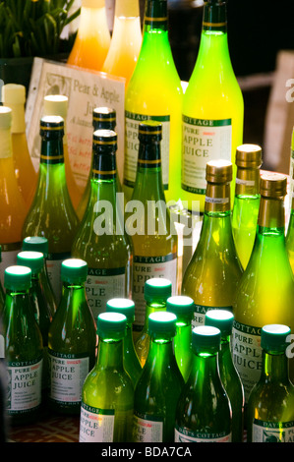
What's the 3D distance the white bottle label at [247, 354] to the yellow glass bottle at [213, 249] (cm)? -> 15 centimeters
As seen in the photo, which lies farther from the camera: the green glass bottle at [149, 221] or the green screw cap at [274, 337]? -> the green glass bottle
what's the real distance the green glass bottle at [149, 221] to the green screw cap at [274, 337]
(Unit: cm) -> 36 centimeters
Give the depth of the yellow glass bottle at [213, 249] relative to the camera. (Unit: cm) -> 149 centimeters
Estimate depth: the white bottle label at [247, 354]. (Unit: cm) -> 140 centimeters
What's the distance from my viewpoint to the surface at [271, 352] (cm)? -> 127 centimeters
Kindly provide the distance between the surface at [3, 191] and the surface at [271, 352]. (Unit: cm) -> 51 centimeters
